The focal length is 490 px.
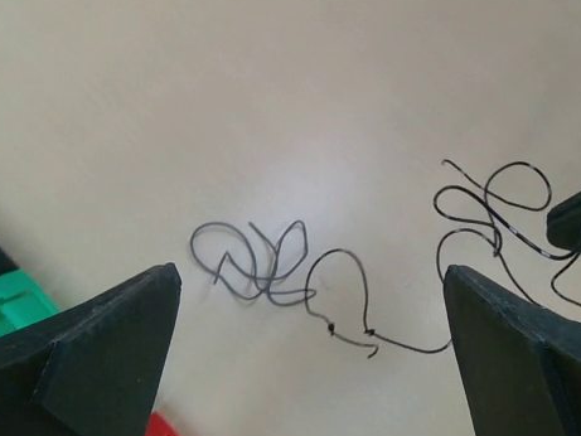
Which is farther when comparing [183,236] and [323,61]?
[323,61]

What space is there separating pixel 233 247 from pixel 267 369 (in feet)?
0.31

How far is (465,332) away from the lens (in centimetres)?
12.6

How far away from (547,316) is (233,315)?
0.947ft

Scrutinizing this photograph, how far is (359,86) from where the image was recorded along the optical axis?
43.8 cm

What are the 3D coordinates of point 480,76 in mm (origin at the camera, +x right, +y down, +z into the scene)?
(186, -139, 469)

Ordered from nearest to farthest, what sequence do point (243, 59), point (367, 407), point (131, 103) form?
1. point (367, 407)
2. point (131, 103)
3. point (243, 59)

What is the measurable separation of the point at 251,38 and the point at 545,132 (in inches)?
11.62

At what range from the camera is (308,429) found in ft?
1.16

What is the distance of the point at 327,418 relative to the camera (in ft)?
1.17

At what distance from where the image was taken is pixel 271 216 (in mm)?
390

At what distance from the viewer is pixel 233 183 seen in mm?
391

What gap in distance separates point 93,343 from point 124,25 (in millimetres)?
370

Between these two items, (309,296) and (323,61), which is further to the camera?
(323,61)

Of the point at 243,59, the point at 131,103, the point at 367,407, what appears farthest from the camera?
the point at 243,59

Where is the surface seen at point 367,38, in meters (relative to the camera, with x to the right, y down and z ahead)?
(0.072, -0.167, 0.453)

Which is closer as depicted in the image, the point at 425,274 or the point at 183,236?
the point at 183,236

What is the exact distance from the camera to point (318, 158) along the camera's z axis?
1.347ft

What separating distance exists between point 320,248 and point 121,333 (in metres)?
0.28

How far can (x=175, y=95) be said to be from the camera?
15.79 inches

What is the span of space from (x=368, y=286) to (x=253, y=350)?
10.2 cm

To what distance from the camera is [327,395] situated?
0.36 m

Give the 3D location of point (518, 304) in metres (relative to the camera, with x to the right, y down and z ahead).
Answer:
(0.049, 0.019, 0.103)
